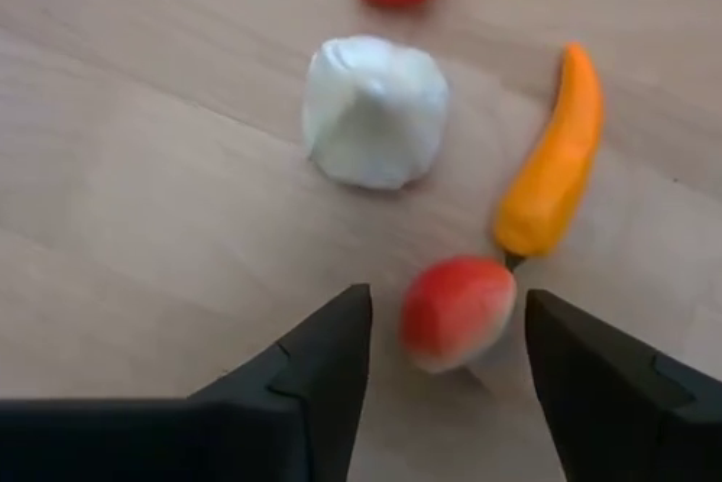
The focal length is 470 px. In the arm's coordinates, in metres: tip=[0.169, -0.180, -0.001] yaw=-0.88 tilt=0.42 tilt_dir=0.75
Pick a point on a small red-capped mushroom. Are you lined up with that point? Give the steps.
Small red-capped mushroom: at (459, 300)
Spot straight below the gripper: (455, 302)
Offset right in the picture: about 0.001 m
Offset up in the picture: about 0.001 m
Picture right, in the arm's axes = (cos(yaw), sin(yaw)) = (cos(-0.88), sin(-0.88)) = (0.637, -0.771)
Picture up, in the arm's axes = (-sin(yaw), cos(yaw)) = (0.771, 0.637)
Move = offset right * picture right + offset up * picture up = 0.001 * (0.637, -0.771) + 0.001 * (0.771, 0.637) = (0.001, 0.000) m
New position = tip + move = (0.169, -0.180) + (0.001, 0.000) = (0.170, -0.180) m
Length of the move = sqrt(0.001^2 + 0.000^2) = 0.001 m
Lined up (within 0.02 m)? 0.001 < 0.02, so yes
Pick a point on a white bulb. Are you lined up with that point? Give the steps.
White bulb: at (375, 97)
Spot straight below the gripper: (455, 302)
Offset right in the picture: about -0.017 m
Offset up in the picture: about 0.044 m
Picture right, in the arm's axes = (cos(yaw), sin(yaw)) = (cos(-0.88), sin(-0.88)) = (0.637, -0.771)
Picture up, in the arm's axes = (-sin(yaw), cos(yaw)) = (0.771, 0.637)
Move = offset right * picture right + offset up * picture up = -0.017 * (0.637, -0.771) + 0.044 * (0.771, 0.637) = (0.023, 0.041) m
New position = tip + move = (0.169, -0.180) + (0.023, 0.041) = (0.192, -0.139) m
Length of the move = sqrt(0.023^2 + 0.041^2) = 0.047 m
Lined up (within 0.02 m)? 0.047 >= 0.02, so no
